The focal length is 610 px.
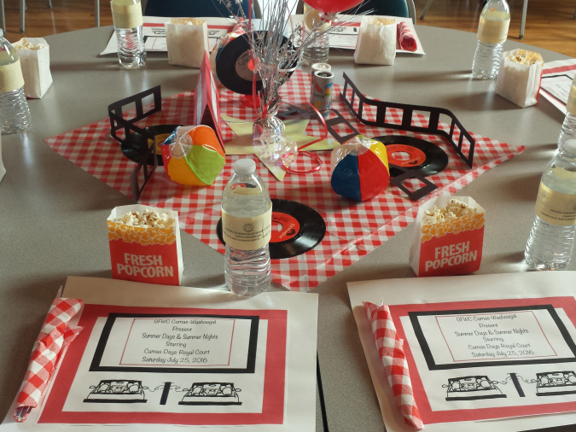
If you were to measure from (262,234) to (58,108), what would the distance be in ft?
3.13

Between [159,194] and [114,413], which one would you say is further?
[159,194]

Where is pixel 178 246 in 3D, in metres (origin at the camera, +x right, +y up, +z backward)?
(-0.18, -0.05, -1.04)

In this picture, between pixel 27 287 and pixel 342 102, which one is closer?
pixel 27 287

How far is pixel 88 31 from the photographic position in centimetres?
213

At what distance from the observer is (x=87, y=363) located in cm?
90

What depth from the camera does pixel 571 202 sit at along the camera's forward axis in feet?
3.39

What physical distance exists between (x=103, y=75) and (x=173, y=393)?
1268 millimetres

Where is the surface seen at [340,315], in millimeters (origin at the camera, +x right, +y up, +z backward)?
(87, -164, -1011)

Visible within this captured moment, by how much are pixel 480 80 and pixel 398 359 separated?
1239mm

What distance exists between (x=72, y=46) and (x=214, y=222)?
1121 millimetres

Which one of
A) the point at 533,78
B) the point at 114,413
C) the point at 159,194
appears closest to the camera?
the point at 114,413

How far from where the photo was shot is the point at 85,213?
1.26 meters

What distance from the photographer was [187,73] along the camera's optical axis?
187cm

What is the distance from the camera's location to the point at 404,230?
123cm

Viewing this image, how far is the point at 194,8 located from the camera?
2278 mm

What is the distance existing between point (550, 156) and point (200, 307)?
0.97m

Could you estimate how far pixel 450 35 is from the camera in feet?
7.21

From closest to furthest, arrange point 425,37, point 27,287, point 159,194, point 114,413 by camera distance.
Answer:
point 114,413, point 27,287, point 159,194, point 425,37

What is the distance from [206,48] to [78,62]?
41 centimetres

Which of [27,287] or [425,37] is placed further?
[425,37]

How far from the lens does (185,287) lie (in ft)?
3.46

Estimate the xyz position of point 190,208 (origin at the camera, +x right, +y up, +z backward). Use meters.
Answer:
(-0.20, 0.02, -1.29)
